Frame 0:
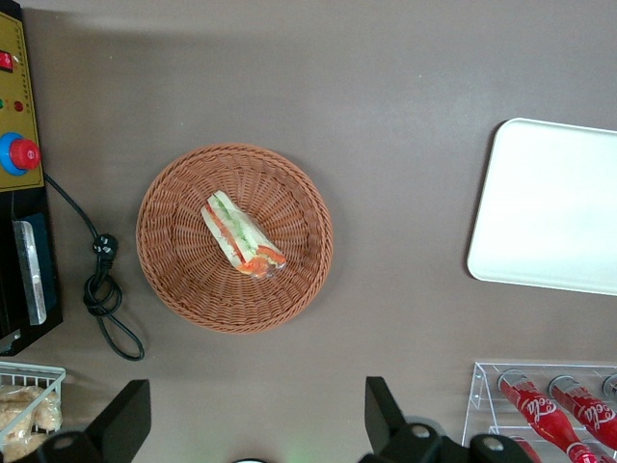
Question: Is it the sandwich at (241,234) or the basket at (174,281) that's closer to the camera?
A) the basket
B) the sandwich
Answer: B

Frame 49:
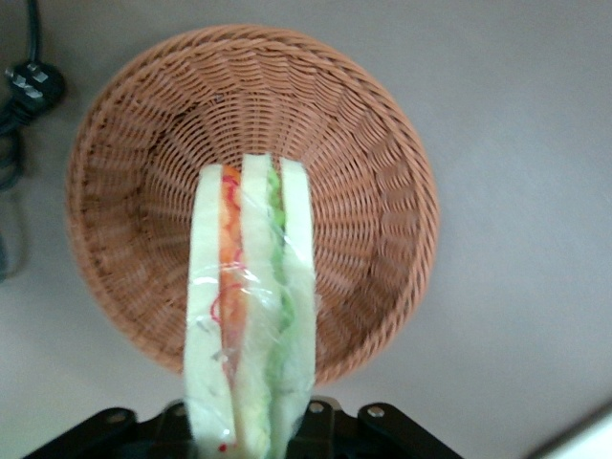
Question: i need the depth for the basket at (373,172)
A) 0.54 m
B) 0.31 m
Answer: B

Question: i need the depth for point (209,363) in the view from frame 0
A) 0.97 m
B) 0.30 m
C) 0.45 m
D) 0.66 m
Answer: D

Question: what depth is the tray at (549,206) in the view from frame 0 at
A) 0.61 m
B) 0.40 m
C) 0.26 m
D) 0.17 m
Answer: A

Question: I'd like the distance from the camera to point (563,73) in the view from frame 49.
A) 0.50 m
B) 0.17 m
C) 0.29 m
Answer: C

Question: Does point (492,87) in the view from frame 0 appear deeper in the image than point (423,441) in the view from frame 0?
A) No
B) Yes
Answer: B

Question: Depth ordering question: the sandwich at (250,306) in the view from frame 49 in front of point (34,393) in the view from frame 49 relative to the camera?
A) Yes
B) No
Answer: A

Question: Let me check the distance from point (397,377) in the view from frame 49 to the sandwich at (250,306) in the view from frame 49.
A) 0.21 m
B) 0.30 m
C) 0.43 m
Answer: B

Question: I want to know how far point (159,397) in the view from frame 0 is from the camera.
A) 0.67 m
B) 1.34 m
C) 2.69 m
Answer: A

